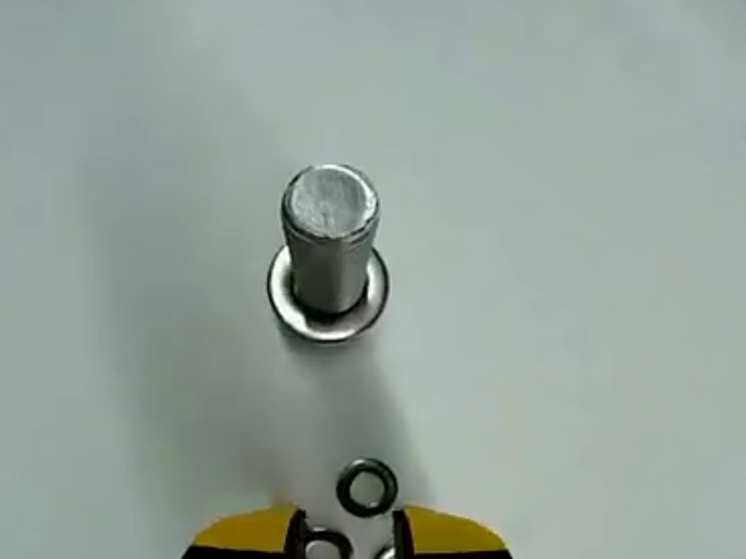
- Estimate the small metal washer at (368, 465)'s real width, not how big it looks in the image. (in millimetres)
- Approximately 19 mm.
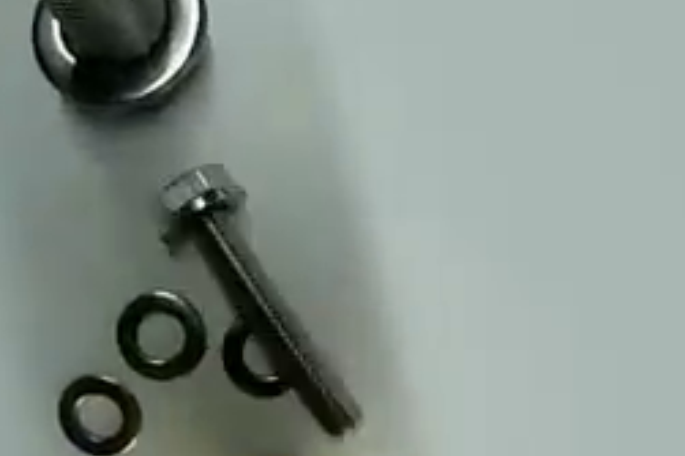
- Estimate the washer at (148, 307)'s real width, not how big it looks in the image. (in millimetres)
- Approximately 20 mm.
